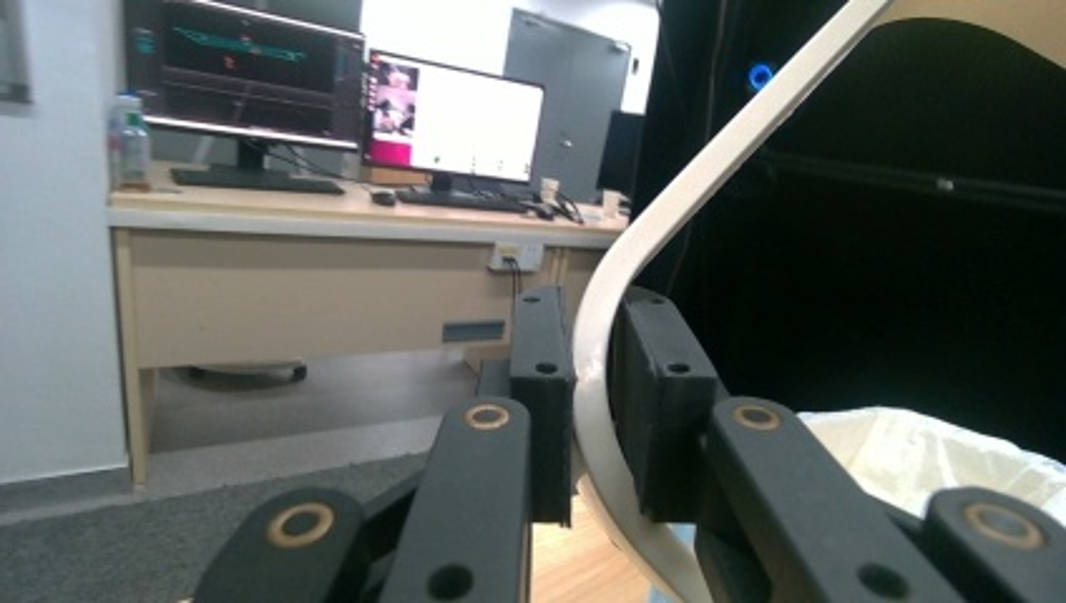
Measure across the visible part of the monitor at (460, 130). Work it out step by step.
Actual size ≈ 57.3 cm
Opposite edges: (368, 111), (535, 147)
Apparent size = √((535 − 368)² + (147 − 111)²) = 171 px
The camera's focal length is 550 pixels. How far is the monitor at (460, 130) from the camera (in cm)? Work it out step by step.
Distance from the camera = focal length × actual size / apparent size = 550 × 57.3 / 171 = 184.3 cm
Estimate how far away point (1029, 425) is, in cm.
101.3
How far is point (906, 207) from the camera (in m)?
1.184
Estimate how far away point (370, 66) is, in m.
1.620
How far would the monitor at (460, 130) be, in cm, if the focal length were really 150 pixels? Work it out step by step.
Distance from the camera = focal length × actual size / apparent size = 150 × 57.3 / 171 = 50.3 cm
